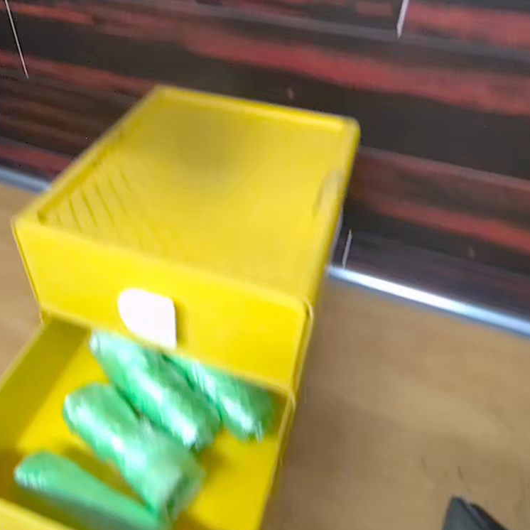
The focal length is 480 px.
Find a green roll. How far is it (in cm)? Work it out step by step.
Position in the image: (159, 469)
Edges: (77, 389), (190, 500)
Size in the image = sqrt((190 - 77)^2 + (500 - 389)^2) = 158 px
True size ≈ 10.5 cm
Depth = focal length * true size / size in the image = 480 * 10.5 / 158 = 31.9 cm
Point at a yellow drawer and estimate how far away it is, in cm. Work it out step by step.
Position in the image: (192, 212)
Edges: (47, 190), (327, 259)
Size in the image = sqrt((327 - 47)^2 + (259 - 190)^2) = 288 px
True size ≈ 18.1 cm
Depth = focal length * true size / size in the image = 480 * 18.1 / 288 = 30.2 cm
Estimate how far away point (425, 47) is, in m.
0.42
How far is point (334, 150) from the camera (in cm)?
35.7
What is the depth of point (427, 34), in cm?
41.9
